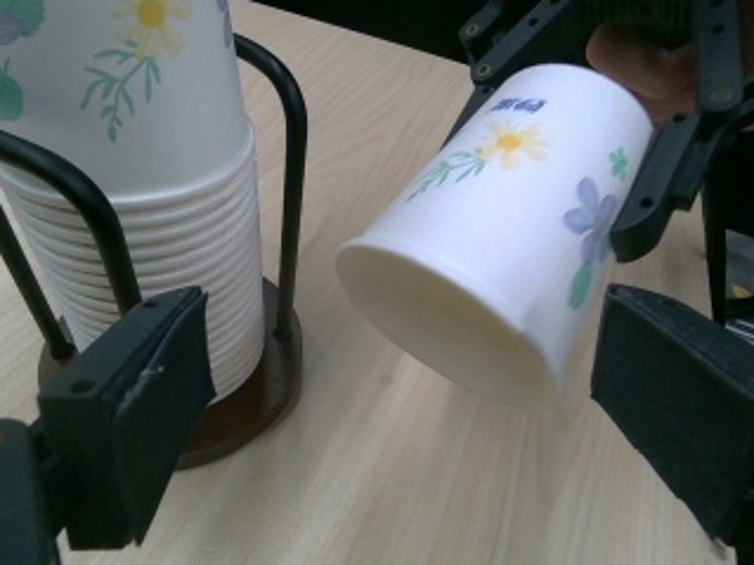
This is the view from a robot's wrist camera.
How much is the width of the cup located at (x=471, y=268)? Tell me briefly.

Around 55 mm, I'd say.

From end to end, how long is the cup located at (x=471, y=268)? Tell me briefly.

close to 91 mm

